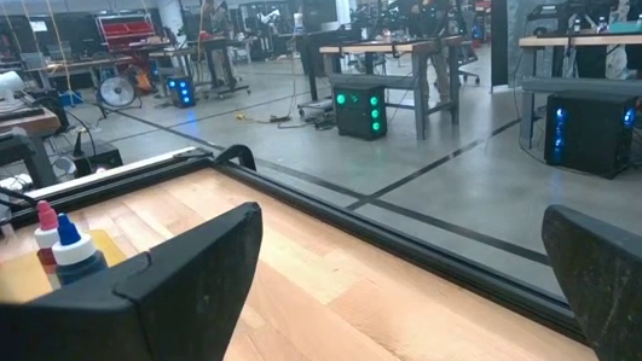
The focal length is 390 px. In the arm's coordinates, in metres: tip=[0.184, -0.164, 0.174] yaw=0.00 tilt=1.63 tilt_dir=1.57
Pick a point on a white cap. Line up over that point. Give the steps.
White cap: pixel (73, 254)
Going straight down, the gripper lands: below the image
Error right in the image ≈ -0.265 m
Error up in the image ≈ 0.185 m
Image right, in the arm's axes = (cos(yaw), sin(yaw)) = (cos(0.00), sin(0.00)) = (1.000, 0.000)
Image up, in the arm's axes = (-sin(yaw), cos(yaw)) = (0.000, 1.000)
Move = error right * image right + error up * image up = -0.265 * (1.000, 0.000) + 0.185 * (0.000, 1.000) = (-0.265, 0.185) m
New position = tip + move = (0.184, -0.164) + (-0.265, 0.185) = (-0.081, 0.021) m
Distance to move = sqrt((-0.265)^2 + 0.185^2) = 0.323 m
Lined up already (within 0.02 m)? 0.323 >= 0.02, so no
